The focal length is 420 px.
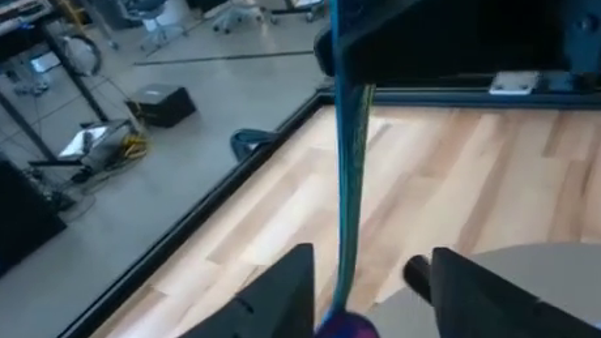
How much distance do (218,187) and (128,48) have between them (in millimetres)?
5631

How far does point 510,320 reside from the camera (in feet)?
0.209

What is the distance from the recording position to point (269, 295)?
0.247 feet

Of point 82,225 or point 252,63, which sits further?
point 252,63

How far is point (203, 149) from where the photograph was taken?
2813 mm

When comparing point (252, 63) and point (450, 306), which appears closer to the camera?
point (450, 306)

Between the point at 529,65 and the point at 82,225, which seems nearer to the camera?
the point at 529,65

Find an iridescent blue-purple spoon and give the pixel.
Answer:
(350, 200)

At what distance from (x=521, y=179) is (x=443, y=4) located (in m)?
0.374

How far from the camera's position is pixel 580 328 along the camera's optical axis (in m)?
0.060

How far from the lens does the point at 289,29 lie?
14.297ft

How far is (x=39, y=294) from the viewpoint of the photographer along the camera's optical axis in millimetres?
2113

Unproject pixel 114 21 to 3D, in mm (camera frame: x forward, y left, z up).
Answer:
(5748, 2382, 1894)

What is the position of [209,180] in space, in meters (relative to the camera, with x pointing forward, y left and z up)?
(2.441, 0.507, -0.068)

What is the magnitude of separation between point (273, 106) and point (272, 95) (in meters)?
0.188

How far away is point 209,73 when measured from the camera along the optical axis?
13.239 feet

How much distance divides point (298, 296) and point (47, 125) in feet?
14.857

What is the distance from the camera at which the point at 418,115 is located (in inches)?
23.10
